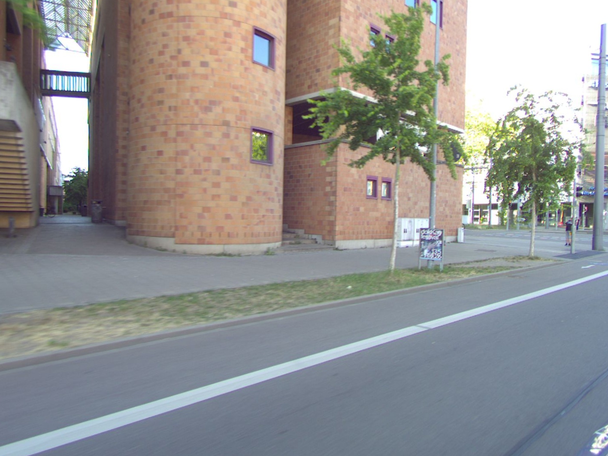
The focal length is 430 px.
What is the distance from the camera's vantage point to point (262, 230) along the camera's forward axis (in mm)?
14933

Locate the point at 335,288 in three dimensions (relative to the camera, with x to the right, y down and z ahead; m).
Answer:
(0.64, 1.23, 9.17)

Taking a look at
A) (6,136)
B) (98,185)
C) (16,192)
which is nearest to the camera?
(6,136)

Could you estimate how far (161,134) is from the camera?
539 inches

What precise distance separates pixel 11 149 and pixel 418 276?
42.4 feet

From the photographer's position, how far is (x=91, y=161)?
40860mm

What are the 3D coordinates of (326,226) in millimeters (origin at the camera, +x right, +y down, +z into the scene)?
(906, -65, 18263)

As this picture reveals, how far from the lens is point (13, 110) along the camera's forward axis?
10799 mm

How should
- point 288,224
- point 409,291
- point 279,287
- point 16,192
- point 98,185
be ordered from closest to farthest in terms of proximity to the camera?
point 279,287 → point 409,291 → point 16,192 → point 288,224 → point 98,185

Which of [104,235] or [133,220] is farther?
[104,235]

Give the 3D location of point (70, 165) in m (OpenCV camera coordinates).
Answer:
(-40.05, -10.27, 69.58)

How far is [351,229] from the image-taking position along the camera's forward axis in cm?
1864

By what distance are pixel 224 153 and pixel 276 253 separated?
151 inches

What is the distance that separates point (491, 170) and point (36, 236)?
1706 cm

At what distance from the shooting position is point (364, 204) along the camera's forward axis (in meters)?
19.2

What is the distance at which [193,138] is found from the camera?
536 inches

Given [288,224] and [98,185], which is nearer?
[288,224]

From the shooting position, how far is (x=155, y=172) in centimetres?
1379

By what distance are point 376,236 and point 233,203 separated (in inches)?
324

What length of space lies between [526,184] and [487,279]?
8.29 m

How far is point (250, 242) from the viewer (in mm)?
14513

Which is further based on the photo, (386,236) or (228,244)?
(386,236)

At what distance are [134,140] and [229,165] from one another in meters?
3.56
